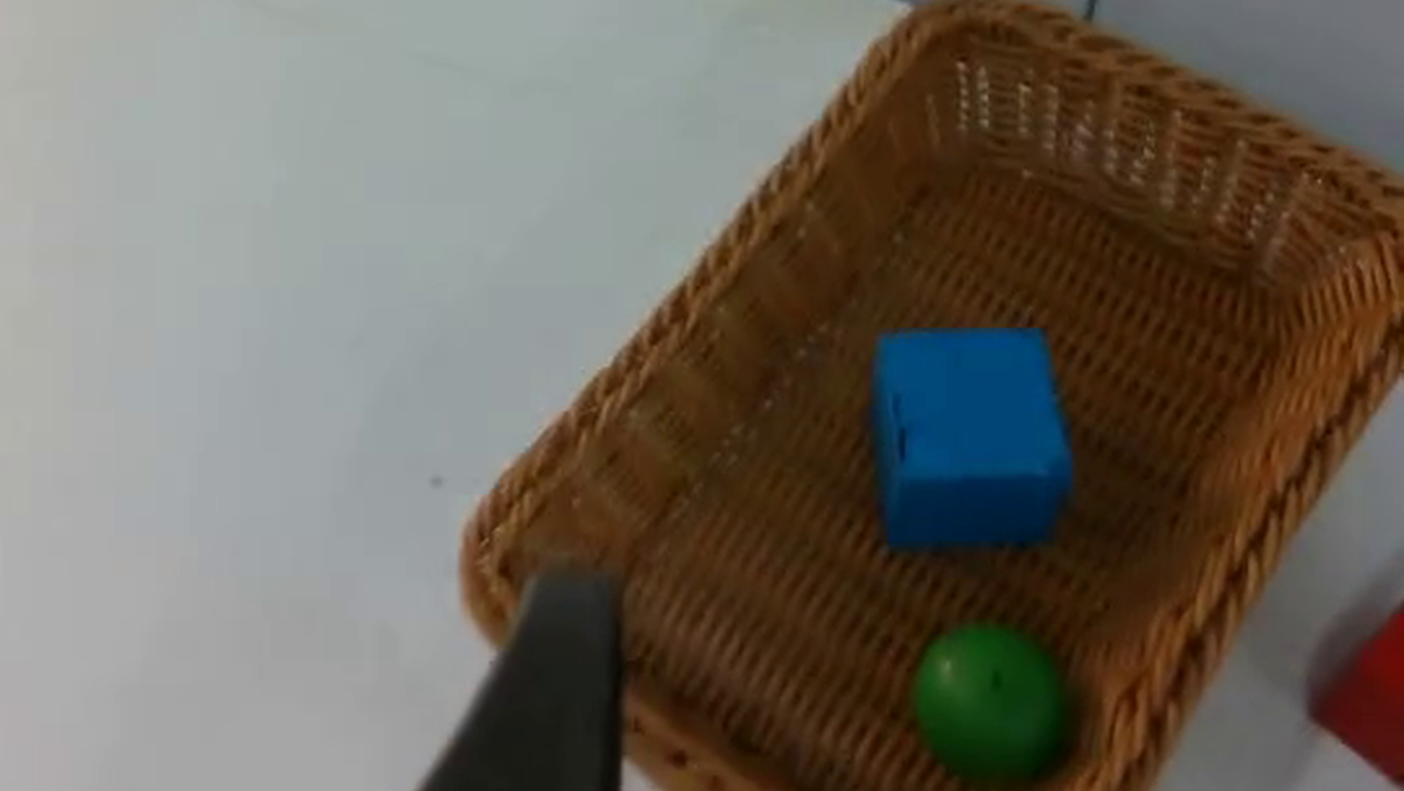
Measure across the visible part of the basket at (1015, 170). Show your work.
Real span ≈ 18.6 cm
Opposite edges: (688, 280), (1241, 612)
Span in pixels = √((1241 - 688)² + (612 - 280)²) = 645 px
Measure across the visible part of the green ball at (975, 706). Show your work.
Real span ≈ 4.2 cm
Opposite edges: (913, 706), (1069, 706)
Span in pixels = 1069 - 913 = 156 px
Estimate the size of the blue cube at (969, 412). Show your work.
Real span ≈ 6.8 cm
Opposite edges: (965, 331), (977, 544)
Span in pixels = √((977 - 965)² + (544 - 331)²) = 213 px
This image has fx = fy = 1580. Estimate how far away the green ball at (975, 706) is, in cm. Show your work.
Depth = focal length · real span / span in pixels = 1580 · 4.2 / 156 = 42.5 cm
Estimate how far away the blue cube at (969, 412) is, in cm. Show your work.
Depth = focal length · real span / span in pixels = 1580 · 6.8 / 213 = 50.4 cm
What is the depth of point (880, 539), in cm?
51.1
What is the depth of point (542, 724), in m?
0.09
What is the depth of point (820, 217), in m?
0.54
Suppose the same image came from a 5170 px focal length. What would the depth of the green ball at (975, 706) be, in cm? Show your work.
Depth = focal length · real span / span in pixels = 5170 · 4.2 / 156 = 139.2 cm
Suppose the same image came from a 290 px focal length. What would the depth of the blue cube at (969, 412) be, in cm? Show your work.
Depth = focal length · real span / span in pixels = 290 · 6.8 / 213 = 9.3 cm
